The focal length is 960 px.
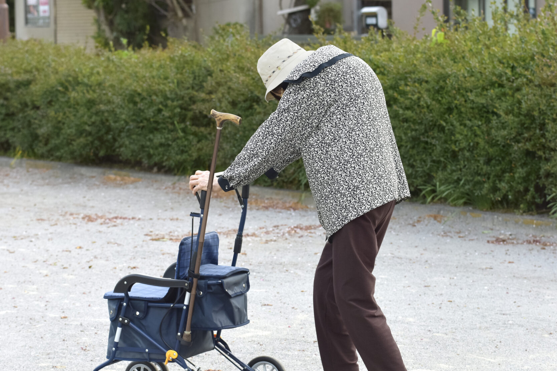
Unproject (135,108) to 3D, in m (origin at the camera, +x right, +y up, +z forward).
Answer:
(-1.83, 0.99, 12.25)

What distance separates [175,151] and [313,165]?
7.59m

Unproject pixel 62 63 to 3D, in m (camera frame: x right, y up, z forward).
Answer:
(-3.08, 1.74, 13.64)

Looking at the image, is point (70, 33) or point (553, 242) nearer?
point (553, 242)

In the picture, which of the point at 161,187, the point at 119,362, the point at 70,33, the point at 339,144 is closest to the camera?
the point at 339,144

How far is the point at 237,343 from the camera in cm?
572

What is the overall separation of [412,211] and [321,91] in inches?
226

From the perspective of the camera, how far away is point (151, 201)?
11095mm

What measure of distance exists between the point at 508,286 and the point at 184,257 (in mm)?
3313

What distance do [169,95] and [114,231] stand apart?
2.88 m

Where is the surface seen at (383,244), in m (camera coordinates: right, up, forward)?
(0.95, -0.54, 8.76)

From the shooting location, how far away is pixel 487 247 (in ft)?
28.0

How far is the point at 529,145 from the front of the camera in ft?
29.5

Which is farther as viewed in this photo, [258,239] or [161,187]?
[161,187]

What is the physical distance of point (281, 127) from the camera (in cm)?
441

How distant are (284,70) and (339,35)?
7.08 meters

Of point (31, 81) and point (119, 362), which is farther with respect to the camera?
point (31, 81)

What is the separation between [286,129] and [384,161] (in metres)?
0.46

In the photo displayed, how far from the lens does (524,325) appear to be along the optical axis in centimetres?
610

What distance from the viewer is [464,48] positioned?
32.2ft

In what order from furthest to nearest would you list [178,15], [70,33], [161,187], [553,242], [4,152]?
[70,33] → [178,15] → [4,152] → [161,187] → [553,242]

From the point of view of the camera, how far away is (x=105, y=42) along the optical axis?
25.6 meters

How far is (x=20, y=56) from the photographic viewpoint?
46.9 feet
